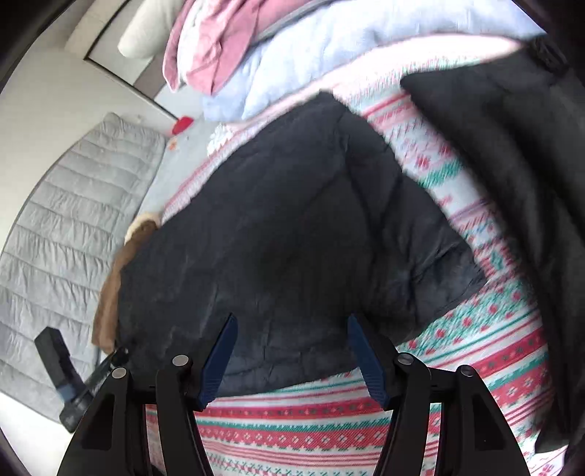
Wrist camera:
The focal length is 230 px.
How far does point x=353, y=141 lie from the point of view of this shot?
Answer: 17.3 centimeters
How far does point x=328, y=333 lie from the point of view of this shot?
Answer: 13.8 centimeters
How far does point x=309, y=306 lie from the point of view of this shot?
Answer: 14.7 centimeters
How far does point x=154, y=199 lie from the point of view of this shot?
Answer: 88.2 centimeters
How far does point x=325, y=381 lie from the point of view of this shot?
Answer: 17.4 centimeters
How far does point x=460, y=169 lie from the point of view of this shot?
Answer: 15.8 centimeters
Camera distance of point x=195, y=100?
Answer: 163.4 centimeters
